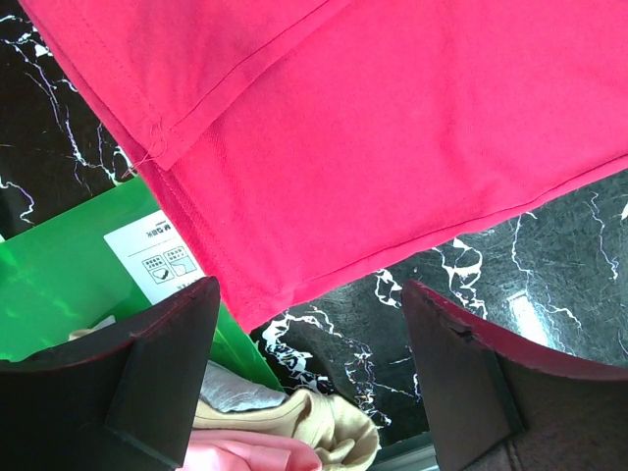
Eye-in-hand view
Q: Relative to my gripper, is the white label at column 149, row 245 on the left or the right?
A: left
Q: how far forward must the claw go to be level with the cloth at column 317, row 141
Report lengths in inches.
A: 4.3
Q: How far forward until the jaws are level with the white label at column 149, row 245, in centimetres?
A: 7.2
